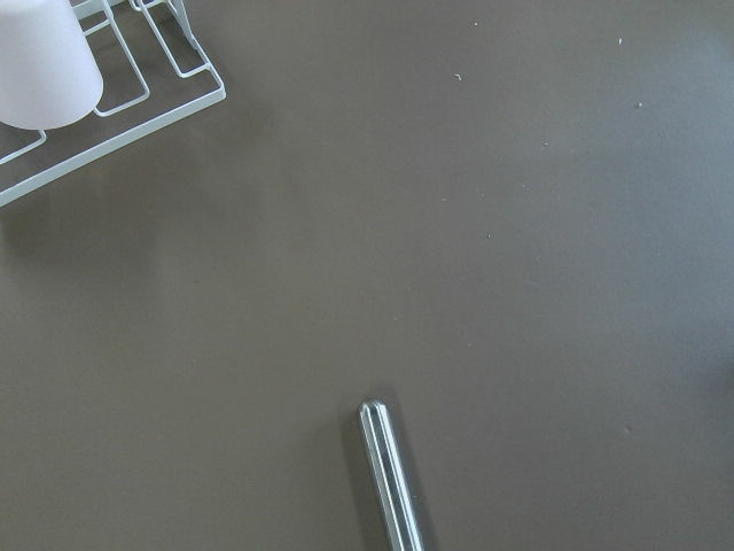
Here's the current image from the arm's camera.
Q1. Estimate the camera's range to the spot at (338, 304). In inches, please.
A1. 16.5in

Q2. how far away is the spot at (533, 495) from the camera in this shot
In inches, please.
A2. 15.7in

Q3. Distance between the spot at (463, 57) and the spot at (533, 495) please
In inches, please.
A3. 15.0in

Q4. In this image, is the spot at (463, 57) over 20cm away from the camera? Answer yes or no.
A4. yes

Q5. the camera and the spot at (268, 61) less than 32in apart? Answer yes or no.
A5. yes

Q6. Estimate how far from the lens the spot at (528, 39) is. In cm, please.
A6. 51.1cm

